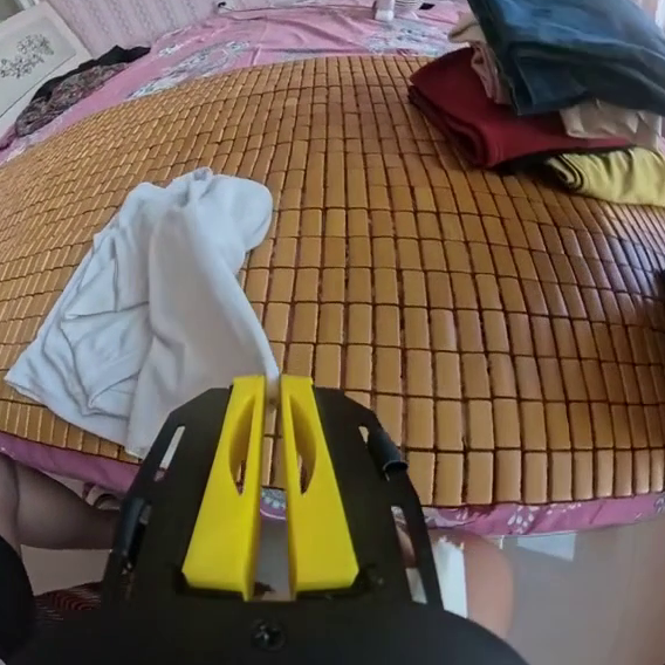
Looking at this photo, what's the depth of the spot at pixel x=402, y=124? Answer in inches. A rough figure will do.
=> It's about 18 in away.
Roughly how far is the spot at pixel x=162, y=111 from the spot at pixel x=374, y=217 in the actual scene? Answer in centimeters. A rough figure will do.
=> Approximately 60 cm.
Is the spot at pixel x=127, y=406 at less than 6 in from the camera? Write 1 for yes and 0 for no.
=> 0
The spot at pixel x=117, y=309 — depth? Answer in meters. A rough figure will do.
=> About 0.31 m from the camera.
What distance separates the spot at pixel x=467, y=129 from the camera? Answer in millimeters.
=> Around 365 mm.
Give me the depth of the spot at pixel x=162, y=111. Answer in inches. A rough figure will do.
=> The depth is 23 in.
